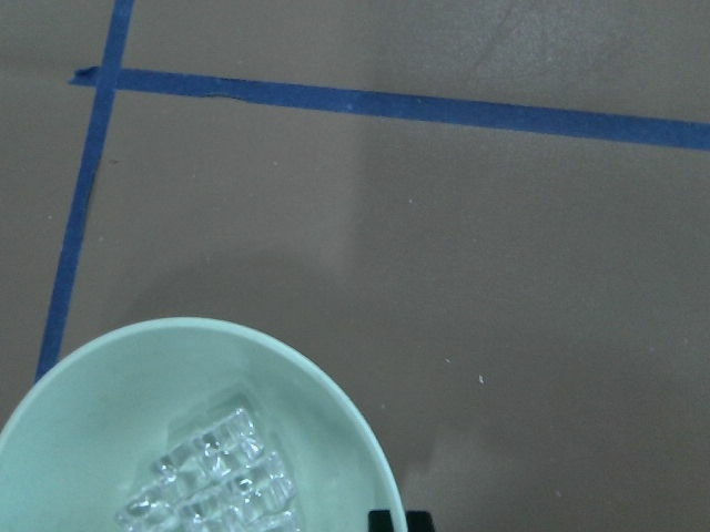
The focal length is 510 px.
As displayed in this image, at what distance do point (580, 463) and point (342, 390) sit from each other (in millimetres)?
89

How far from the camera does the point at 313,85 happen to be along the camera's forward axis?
0.21 m

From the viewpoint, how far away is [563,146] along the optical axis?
193 mm

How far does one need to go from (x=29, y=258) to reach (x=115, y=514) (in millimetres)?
118

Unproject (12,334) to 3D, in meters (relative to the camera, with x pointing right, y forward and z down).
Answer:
(-0.152, 0.227, 0.031)

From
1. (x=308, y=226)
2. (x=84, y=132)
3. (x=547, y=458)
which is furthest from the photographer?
(x=84, y=132)

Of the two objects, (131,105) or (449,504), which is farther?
(131,105)

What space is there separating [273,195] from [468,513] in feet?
0.47

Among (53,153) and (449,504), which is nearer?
(449,504)

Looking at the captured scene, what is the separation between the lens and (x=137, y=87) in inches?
8.93

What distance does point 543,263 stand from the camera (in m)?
0.19

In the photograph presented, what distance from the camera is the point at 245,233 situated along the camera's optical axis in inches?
8.34

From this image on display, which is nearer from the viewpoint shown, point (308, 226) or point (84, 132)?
point (308, 226)

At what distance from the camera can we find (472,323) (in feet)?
0.63

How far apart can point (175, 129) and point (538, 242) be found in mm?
157

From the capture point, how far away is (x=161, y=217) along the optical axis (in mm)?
219

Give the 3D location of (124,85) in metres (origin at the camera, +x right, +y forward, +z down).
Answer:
(-0.103, 0.228, -0.079)

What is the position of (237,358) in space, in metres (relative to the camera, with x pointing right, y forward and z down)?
(-0.043, 0.187, 0.034)

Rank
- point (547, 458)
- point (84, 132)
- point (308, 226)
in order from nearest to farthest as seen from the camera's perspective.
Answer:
point (547, 458) < point (308, 226) < point (84, 132)

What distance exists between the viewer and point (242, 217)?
0.21m

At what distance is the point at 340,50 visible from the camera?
0.21 metres

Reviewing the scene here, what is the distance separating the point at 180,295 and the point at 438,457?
0.400 feet

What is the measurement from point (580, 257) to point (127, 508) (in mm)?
194
